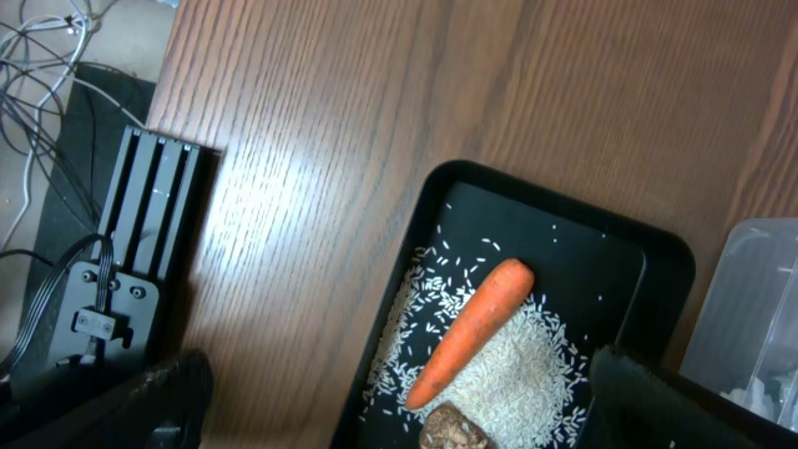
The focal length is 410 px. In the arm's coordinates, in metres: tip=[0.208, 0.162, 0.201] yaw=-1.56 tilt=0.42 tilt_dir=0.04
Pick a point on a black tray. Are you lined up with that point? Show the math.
Black tray: at (596, 255)
Going straight down, the gripper lands at: (404, 263)
Gap right in the picture ≈ 0.142 m
Gap up in the picture ≈ 0.005 m
Picture right, in the arm's axes = (cos(yaw), sin(yaw)) = (cos(-1.56), sin(-1.56)) = (0.011, -1.000)
Picture up, in the arm's axes = (-sin(yaw), cos(yaw)) = (1.000, 0.011)
Move = gap right · picture right + gap up · picture up = 0.142 · (0.011, -1.000) + 0.005 · (1.000, 0.011) = (0.007, -0.142) m
Goal = tip + move = (0.208, 0.162) + (0.007, -0.142) = (0.215, 0.020) m
Distance to move = √(0.007² + (-0.142)²) = 0.142 m
Lined up (within 0.02 m)? 0.142 ≥ 0.02, so no
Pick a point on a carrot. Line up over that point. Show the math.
Carrot: at (494, 303)
Going straight down, the gripper lands at: (404, 263)
Gap right in the picture ≈ 0.062 m
Gap up in the picture ≈ -0.027 m
Picture right, in the arm's axes = (cos(yaw), sin(yaw)) = (cos(-1.56), sin(-1.56)) = (0.011, -1.000)
Picture up, in the arm's axes = (-sin(yaw), cos(yaw)) = (1.000, 0.011)
Move = gap right · picture right + gap up · picture up = 0.062 · (0.011, -1.000) + (-0.027) · (1.000, 0.011) = (-0.026, -0.062) m
Goal = tip + move = (0.208, 0.162) + (-0.026, -0.062) = (0.182, 0.100) m
Distance to move = √((-0.026)² + (-0.062)²) = 0.067 m
Lined up to begin with (within 0.02 m)? 0.067 ≥ 0.02, so no
